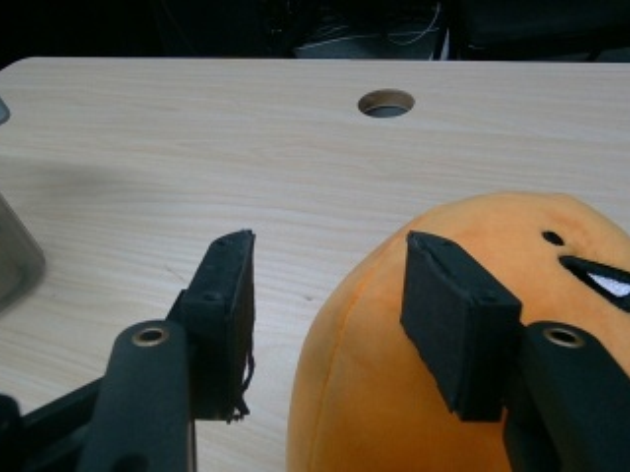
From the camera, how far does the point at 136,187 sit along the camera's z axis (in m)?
0.343

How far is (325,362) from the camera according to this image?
92 millimetres

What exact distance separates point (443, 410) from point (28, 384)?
0.241 metres

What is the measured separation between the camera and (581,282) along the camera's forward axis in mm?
109

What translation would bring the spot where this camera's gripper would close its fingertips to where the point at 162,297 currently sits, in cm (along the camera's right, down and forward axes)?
(-9.8, 3.2, 14.9)

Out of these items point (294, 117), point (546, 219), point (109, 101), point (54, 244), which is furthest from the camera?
point (109, 101)

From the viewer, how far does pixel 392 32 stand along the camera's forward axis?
1.926 meters

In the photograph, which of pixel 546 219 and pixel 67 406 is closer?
pixel 67 406

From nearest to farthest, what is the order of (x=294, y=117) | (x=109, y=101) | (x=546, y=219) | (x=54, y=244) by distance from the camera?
1. (x=546, y=219)
2. (x=54, y=244)
3. (x=294, y=117)
4. (x=109, y=101)

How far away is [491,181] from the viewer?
0.983 feet

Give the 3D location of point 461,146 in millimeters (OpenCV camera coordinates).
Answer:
(111, -68, 331)

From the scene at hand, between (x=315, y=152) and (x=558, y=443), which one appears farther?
(x=315, y=152)

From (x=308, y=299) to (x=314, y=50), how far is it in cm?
188.1

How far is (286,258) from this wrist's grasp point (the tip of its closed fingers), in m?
0.161

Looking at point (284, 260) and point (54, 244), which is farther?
point (54, 244)

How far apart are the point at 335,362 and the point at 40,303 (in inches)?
10.06

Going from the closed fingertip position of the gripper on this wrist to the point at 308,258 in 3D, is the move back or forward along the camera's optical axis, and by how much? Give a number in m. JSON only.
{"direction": "forward", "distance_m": 0.158}

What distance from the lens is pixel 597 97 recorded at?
0.355 m

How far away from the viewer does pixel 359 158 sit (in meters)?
0.335

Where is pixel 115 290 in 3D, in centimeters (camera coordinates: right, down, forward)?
(-12.9, 3.5, 27.0)

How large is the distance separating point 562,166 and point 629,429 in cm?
29.4

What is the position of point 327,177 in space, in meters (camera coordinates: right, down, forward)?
(0.009, -0.044, 0.324)

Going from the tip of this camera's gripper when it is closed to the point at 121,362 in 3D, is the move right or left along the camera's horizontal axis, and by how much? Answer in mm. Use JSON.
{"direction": "left", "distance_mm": 31}

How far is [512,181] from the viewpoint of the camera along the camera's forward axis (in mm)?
297

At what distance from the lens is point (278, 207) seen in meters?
0.307

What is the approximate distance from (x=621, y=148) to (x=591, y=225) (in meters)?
0.255

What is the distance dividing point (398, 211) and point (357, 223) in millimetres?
29
